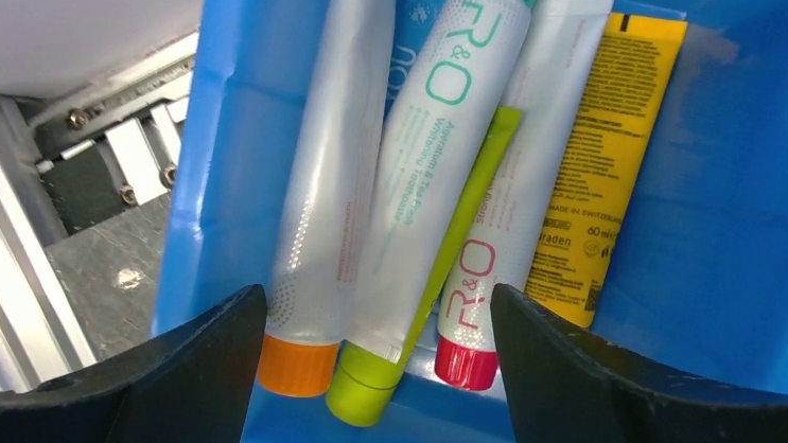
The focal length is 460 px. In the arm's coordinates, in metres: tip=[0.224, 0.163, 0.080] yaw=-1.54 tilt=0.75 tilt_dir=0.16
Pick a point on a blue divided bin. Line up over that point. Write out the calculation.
Blue divided bin: at (714, 297)
Where the gripper would land: (384, 280)
Offset right in the image: about 0.096 m
Offset up in the image: about 0.005 m (measured parallel to the ground, though from here the point appears below the landing spot)
Image right, in the arm's axes = (cos(yaw), sin(yaw)) = (cos(-1.54), sin(-1.54)) = (0.031, -1.000)
Image up, in the arm's axes = (-sin(yaw), cos(yaw)) = (1.000, 0.031)
Move = offset right * image right + offset up * image up = 0.096 * (0.031, -1.000) + 0.005 * (1.000, 0.031) = (0.008, -0.096) m
New position = tip + move = (0.224, 0.163) + (0.008, -0.096) = (0.232, 0.067) m
Length of the move = sqrt(0.008^2 + (-0.096)^2) = 0.096 m
Lined up before the move (within 0.02 m)? 0.096 >= 0.02, so no
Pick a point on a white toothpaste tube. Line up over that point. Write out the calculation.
White toothpaste tube: at (545, 87)
Where the gripper would land: (384, 280)
Offset right in the image: about 0.059 m
Offset up in the image: about 0.072 m
Image right, in the arm's axes = (cos(yaw), sin(yaw)) = (cos(-1.54), sin(-1.54)) = (0.031, -1.000)
Image up, in the arm's axes = (-sin(yaw), cos(yaw)) = (1.000, 0.031)
Move = offset right * image right + offset up * image up = 0.059 * (0.031, -1.000) + 0.072 * (1.000, 0.031) = (0.074, -0.057) m
New position = tip + move = (0.224, 0.163) + (0.074, -0.057) = (0.298, 0.106) m
Length of the move = sqrt(0.074^2 + (-0.057)^2) = 0.093 m
Lined up before the move (within 0.02 m)? 0.093 >= 0.02, so no
